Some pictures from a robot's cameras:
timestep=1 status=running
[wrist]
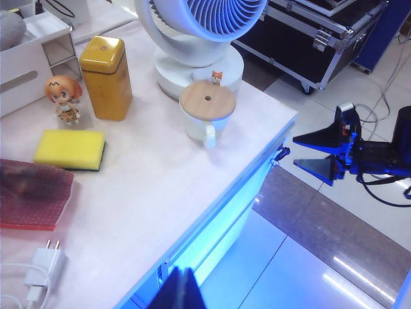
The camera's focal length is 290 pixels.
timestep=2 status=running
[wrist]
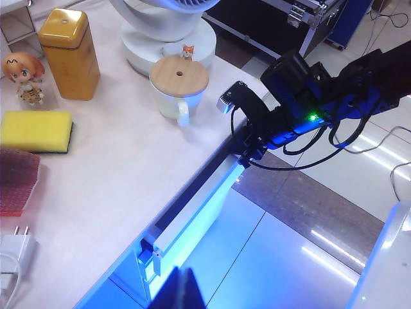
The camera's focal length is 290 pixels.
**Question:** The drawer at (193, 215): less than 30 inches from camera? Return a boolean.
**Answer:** True

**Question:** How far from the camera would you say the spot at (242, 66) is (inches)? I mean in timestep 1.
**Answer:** 26.1 inches.

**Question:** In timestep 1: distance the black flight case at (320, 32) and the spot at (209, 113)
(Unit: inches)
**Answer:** 51.7 inches.

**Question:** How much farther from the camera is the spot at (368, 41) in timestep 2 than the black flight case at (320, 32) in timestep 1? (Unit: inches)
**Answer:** 26.8 inches.

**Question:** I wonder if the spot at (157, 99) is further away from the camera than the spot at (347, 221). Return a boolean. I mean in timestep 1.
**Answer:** False

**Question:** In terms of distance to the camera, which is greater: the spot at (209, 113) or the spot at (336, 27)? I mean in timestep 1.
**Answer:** The spot at (336, 27).

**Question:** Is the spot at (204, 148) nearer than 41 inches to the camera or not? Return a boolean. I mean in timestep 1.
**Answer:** True

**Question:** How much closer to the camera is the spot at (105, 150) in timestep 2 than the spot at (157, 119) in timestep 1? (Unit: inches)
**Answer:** 3.9 inches.

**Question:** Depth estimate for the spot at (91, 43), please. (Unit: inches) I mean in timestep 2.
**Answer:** 20.9 inches.

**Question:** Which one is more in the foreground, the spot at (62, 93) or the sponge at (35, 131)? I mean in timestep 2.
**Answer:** The sponge at (35, 131).

